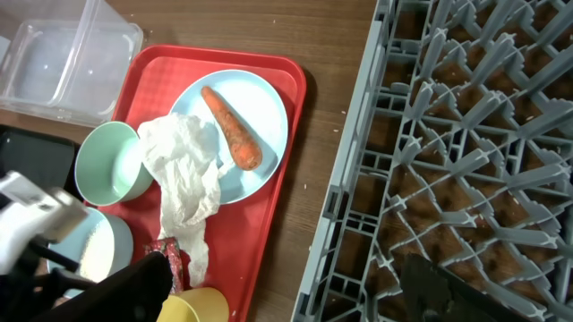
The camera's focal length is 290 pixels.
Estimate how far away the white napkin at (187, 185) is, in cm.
36.5
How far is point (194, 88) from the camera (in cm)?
41.4
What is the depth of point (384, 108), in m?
0.333
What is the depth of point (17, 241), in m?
0.241
